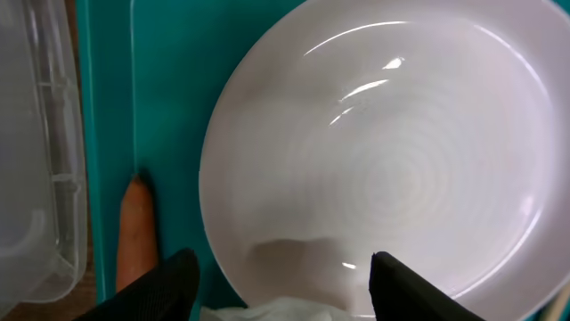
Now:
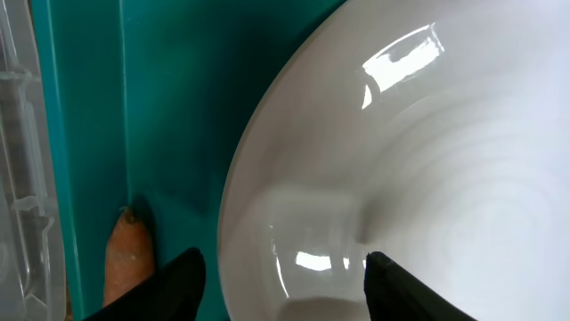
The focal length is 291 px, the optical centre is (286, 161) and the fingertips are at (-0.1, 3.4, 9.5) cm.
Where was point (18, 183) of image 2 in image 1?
[54, 163]
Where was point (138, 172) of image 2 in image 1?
[143, 149]
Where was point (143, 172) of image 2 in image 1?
[146, 149]
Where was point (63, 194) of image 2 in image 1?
[91, 172]
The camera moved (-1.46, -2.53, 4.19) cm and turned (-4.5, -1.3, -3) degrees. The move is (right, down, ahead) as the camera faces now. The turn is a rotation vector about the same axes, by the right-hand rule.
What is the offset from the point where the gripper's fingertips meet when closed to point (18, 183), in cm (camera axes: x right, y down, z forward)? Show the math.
Match in image 1: (54, 163)
Lens distortion: small
With the camera's turn undone = (54, 163) rotated by (4.5, 1.3, 3) degrees = (64, 128)
Disparity in y = 128 − 183 = -55 px
Pixels from centre = 128 − 161 = -33 px
Depth = (focal length × move down − pixels from centre × move ahead) / disparity = (291 × (-2.53) − (-33) × 4.19) / (-55) = (-736.23 − (-138.27)) / (-55) = -597.96 / (-55) = 10.9 cm
Right of the camera ≈ -10.2 cm
Down from the camera ≈ 0.8 cm
From the fingertips = (right, down, depth) − fingertips = (-10.2, 0.8, 10.9) − (-0.1, 3.4, 9.5) = (-10.1, -2.6, 1.4) cm
Would closing now pinch that exact spot? no
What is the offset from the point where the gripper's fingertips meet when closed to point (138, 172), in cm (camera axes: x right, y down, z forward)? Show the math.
Match in image 1: (143, 149)
Lens distortion: small
With the camera's turn undone = (143, 149) rotated by (4.5, 1.3, 3) degrees = (152, 119)
Disparity in y = 119 − 172 = -53 px
Pixels from centre = 119 − 161 = -42 px
Depth = (focal length × move down − pixels from centre × move ahead) / disparity = (291 × (-2.53) − (-42) × 4.19) / (-53) = (-736.23 − (-175.98)) / (-53) = -560.25 / (-53) = 10.6 cm
Right of the camera = (x − centre x) × depth / focal length = (138 − 286) × 10.6 / 291 = -5.4 cm
Down from the camera = (y − centre y) × depth / focal length = (172 − 161) × 10.6 / 291 = 0.4 cm
From the fingertips = (right, down, depth) − fingertips = (-5.4, 0.4, 10.6) − (-0.1, 3.4, 9.5) = (-5.3, -3.0, 1.1) cm
Would closing now pinch that exact spot? no
